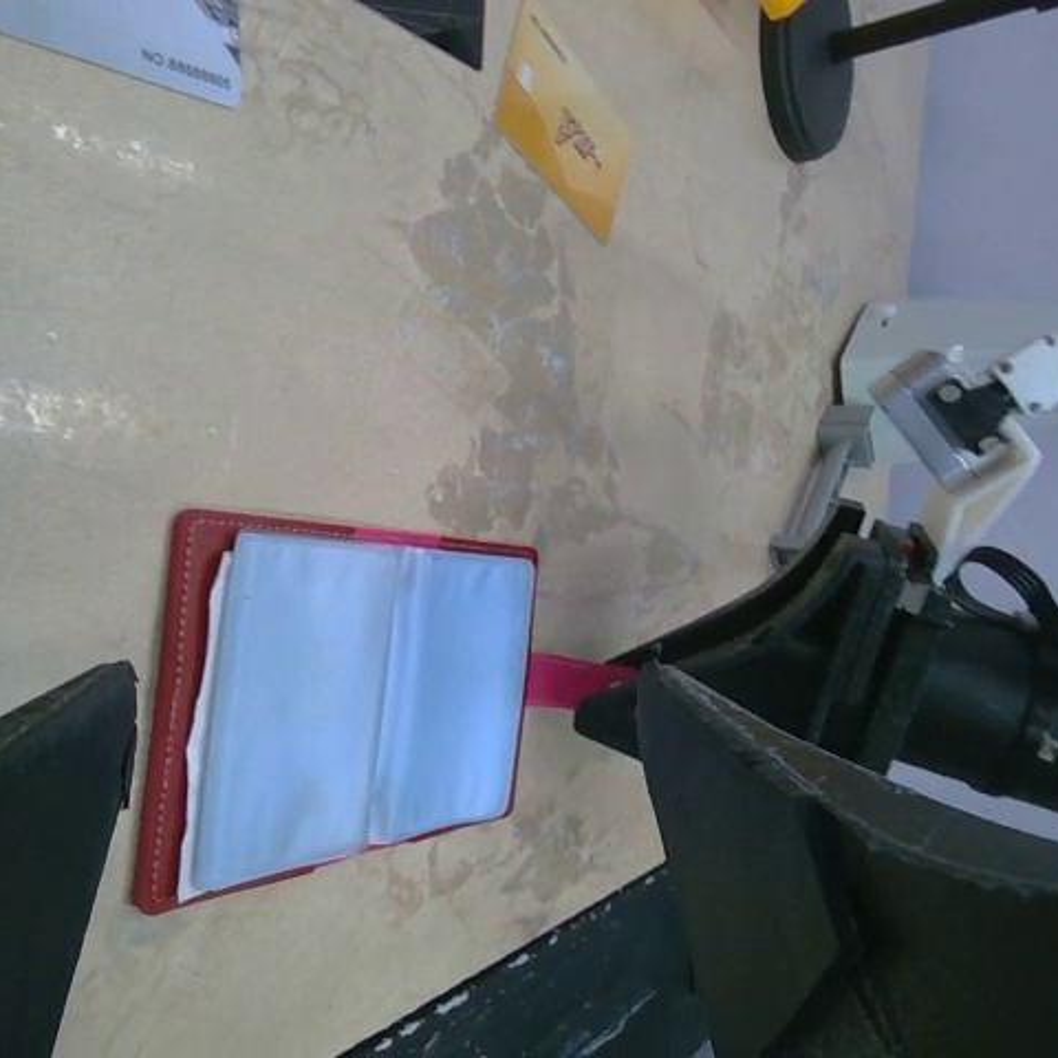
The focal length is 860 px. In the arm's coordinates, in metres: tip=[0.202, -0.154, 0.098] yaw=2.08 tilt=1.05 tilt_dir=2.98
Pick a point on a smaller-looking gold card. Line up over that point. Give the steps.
Smaller-looking gold card: pixel (556, 115)
Where the gripper would land: (125, 612)
Gap right in the image ≈ 0.179 m
Gap up in the image ≈ 0.166 m
Image right, in the arm's axes = (cos(yaw), sin(yaw)) = (cos(2.08), sin(2.08)) = (-0.487, 0.873)
Image up, in the arm's axes = (-sin(yaw), cos(yaw)) = (-0.873, -0.487)
Move = gap right · image right + gap up · image up = 0.179 · (-0.487, 0.873) + 0.166 · (-0.873, -0.487) = (-0.232, 0.075) m
Goal = tip + move = (0.202, -0.154) + (-0.232, 0.075) = (-0.030, -0.079) m
Distance to move = √((-0.232)² + 0.075²) = 0.244 m
Lined up before moving (within 0.02 m)? 0.244 ≥ 0.02, so no
